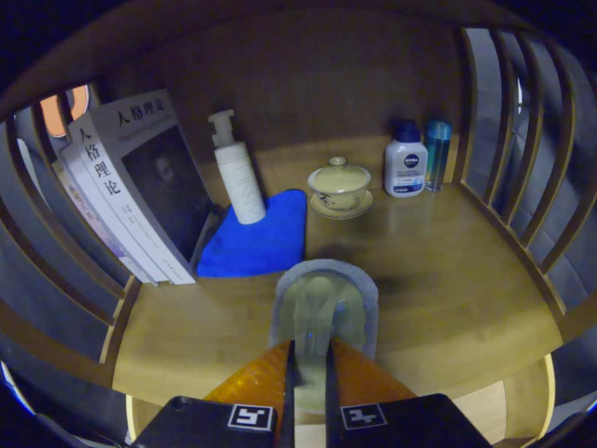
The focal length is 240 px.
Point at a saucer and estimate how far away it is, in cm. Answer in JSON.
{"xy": [340, 215], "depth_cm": 32.7}
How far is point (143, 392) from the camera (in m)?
0.16
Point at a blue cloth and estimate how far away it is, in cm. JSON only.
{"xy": [251, 249], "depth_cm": 29.0}
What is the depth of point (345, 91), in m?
0.26
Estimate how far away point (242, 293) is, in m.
0.26
